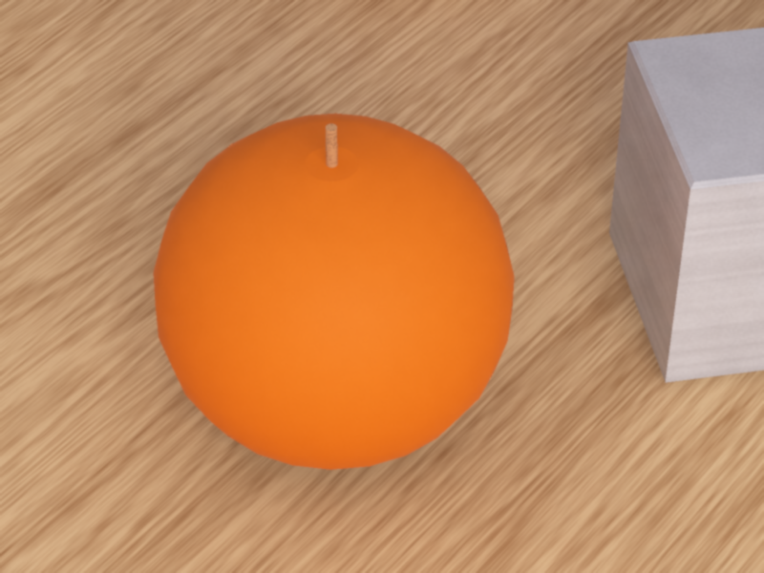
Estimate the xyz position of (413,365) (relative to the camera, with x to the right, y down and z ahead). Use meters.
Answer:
(0.007, 0.017, 0.470)

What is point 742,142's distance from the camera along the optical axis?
50.1 cm

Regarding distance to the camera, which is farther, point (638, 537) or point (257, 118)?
point (257, 118)

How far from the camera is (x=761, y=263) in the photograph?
511mm

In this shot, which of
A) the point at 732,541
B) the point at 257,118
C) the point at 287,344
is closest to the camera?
the point at 287,344

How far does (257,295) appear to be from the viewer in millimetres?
465

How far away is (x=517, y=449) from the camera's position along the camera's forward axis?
20.42 inches

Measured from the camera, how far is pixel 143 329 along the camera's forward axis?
21.56 inches

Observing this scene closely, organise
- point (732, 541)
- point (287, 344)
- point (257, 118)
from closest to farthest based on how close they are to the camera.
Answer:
point (287, 344)
point (732, 541)
point (257, 118)

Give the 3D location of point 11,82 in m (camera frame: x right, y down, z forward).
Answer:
(-0.105, -0.058, 0.620)

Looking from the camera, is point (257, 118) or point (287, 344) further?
point (257, 118)

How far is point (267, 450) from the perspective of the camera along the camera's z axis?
0.489m

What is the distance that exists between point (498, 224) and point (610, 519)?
0.073m

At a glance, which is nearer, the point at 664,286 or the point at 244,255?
the point at 244,255

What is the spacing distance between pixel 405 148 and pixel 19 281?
12.7 centimetres

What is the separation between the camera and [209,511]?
50.4cm

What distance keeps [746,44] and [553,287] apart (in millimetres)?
80

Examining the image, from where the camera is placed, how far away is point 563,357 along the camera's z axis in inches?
21.30

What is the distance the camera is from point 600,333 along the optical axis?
547 millimetres

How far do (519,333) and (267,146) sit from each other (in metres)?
0.096

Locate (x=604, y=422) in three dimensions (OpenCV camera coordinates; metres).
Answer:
(0.053, 0.033, 0.525)

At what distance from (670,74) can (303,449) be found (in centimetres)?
12.7
